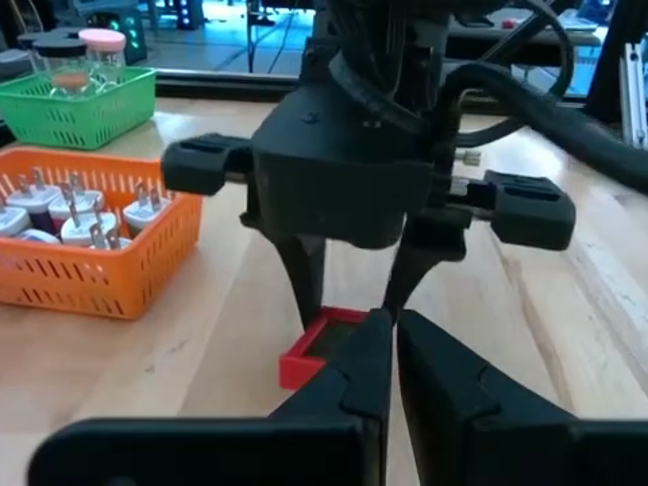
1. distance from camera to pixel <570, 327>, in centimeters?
Around 25.4 cm.
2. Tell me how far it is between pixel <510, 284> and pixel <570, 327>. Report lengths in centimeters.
Looks like 4.8 cm.
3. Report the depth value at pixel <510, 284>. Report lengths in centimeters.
The depth is 29.0 cm.
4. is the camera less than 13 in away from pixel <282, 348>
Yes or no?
Yes.
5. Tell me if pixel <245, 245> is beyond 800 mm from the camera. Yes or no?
No.
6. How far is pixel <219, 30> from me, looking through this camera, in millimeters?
Roughly 4259 mm.
